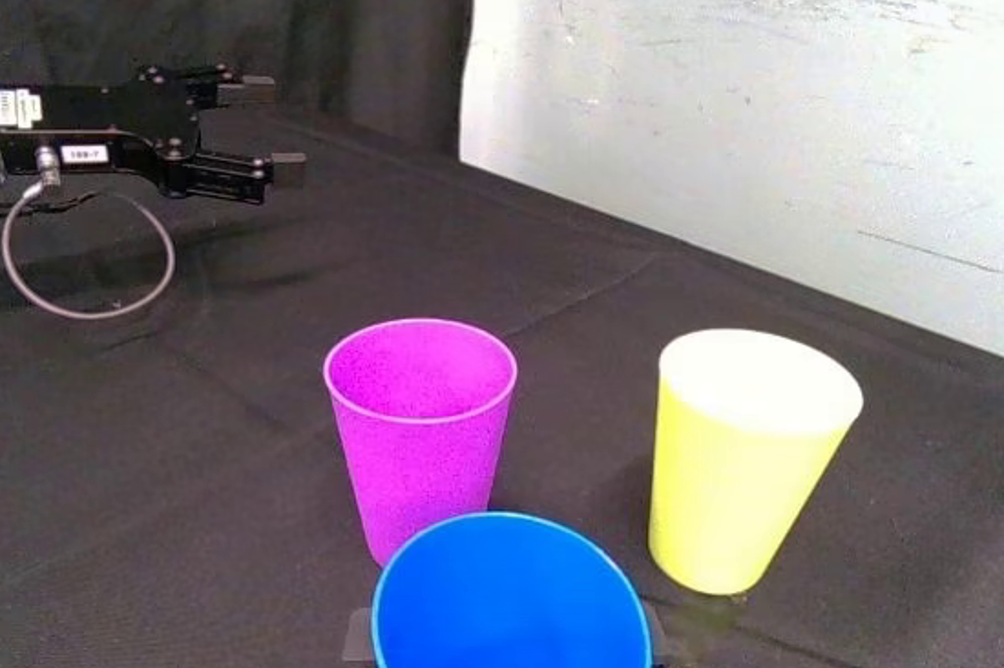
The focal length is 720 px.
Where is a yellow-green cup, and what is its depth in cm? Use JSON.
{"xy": [745, 459], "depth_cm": 21.8}
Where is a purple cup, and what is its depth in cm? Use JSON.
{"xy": [418, 427], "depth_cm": 21.2}
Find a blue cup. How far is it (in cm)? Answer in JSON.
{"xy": [504, 619], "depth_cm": 18.2}
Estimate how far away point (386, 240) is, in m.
0.525
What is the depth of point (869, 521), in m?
0.298
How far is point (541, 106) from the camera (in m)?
0.922
